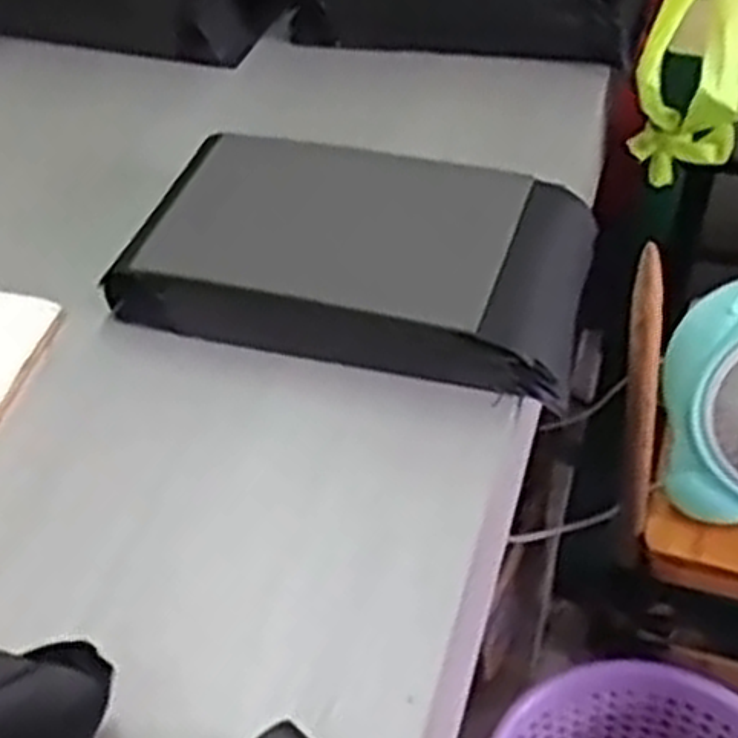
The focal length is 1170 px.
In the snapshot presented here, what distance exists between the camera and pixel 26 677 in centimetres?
44.5

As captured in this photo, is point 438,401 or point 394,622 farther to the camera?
point 438,401

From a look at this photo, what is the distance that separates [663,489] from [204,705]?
0.54 meters

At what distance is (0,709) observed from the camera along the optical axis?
44.0cm

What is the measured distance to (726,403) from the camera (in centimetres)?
91.2

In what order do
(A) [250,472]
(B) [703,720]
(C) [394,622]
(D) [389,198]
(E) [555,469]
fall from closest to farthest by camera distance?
1. (C) [394,622]
2. (A) [250,472]
3. (D) [389,198]
4. (B) [703,720]
5. (E) [555,469]

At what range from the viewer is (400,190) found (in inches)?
30.21

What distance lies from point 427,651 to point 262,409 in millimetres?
177

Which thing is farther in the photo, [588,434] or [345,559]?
[588,434]

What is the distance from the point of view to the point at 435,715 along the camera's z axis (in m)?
0.56

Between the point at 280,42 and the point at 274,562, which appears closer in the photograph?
the point at 274,562

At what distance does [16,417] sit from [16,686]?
0.26m

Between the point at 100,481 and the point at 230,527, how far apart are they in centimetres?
7.8

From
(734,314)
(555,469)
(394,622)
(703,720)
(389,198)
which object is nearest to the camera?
(394,622)

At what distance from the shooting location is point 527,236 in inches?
29.91

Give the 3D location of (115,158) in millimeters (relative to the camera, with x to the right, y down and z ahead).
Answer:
(-186, -154, 843)

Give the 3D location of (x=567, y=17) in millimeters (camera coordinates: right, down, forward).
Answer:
(153, -271, 896)

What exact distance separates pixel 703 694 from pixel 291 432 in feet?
1.82

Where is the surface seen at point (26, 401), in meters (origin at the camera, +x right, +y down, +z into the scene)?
(-0.202, 0.020, 0.686)

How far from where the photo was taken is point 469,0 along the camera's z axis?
2.942ft

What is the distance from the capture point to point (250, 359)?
2.336 feet

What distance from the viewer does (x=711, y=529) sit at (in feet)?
3.16

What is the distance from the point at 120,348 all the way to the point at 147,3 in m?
0.35
